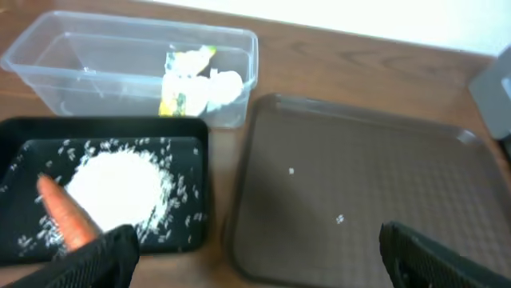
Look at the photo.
forward gap from the gripper tips along the gripper's pointing direction to the black tray located at x=33, y=136 (cm) = 25.3
distance, fingertips to the dark brown serving tray located at x=348, y=168 (cm) = 32.8
end effector lateral offset to the orange carrot-like stick (cm; positive means left) = 19.5
left/right shift for the black tray located at x=33, y=136 (cm; positive means left) = 31.1
